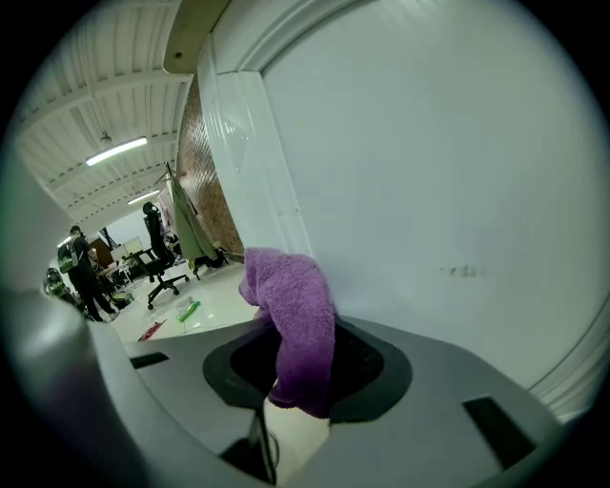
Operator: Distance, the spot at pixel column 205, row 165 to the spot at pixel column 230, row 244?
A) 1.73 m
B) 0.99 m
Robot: B
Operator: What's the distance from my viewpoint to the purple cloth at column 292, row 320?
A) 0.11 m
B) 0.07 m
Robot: B
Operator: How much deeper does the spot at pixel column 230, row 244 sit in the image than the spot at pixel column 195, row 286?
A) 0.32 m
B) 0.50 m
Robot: A
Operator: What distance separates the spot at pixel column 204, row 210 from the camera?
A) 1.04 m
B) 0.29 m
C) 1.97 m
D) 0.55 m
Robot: C
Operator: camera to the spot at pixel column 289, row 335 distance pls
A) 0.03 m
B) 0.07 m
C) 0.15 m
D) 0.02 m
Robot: B
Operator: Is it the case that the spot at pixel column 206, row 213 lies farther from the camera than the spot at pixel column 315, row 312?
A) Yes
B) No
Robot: A
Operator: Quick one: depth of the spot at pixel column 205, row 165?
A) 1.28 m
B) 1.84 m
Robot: A
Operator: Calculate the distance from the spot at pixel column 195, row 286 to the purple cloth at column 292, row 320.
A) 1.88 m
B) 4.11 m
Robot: A
